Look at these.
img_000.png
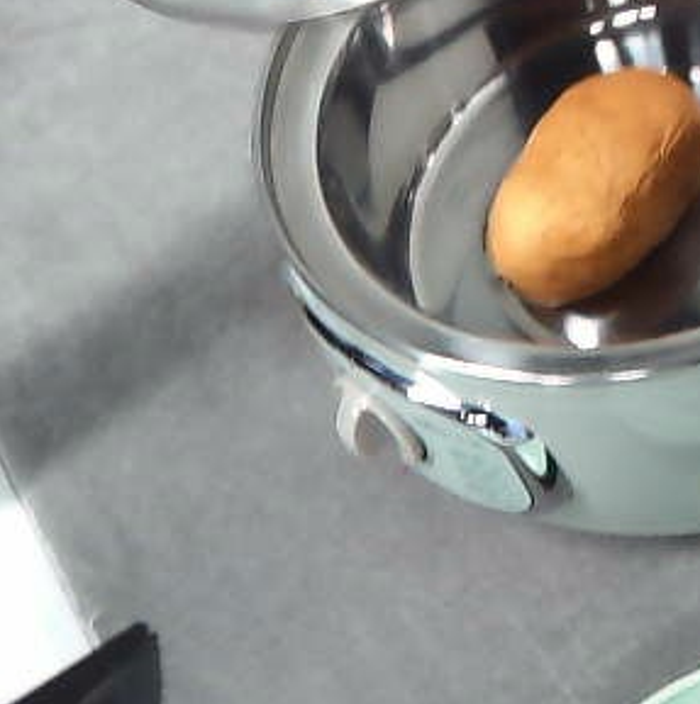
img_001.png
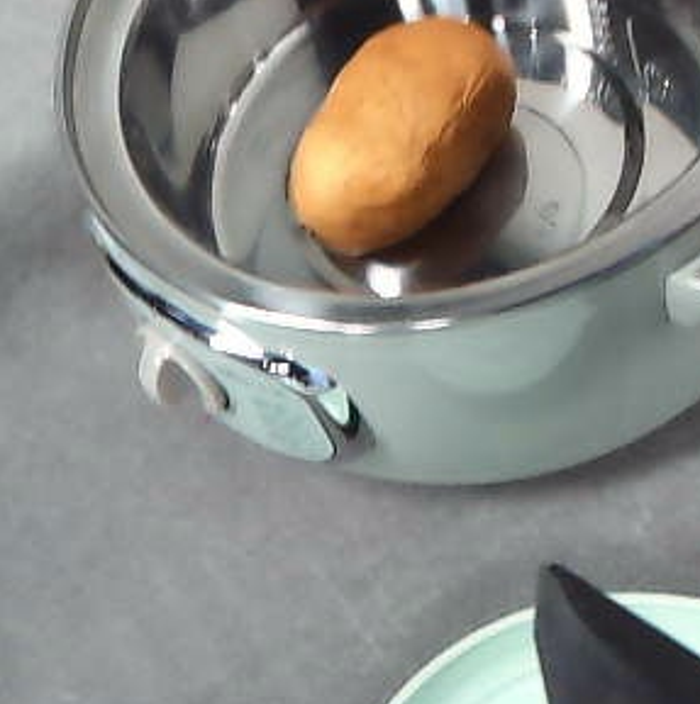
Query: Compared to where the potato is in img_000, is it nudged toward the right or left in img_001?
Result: left
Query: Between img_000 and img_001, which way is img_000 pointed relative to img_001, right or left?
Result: left
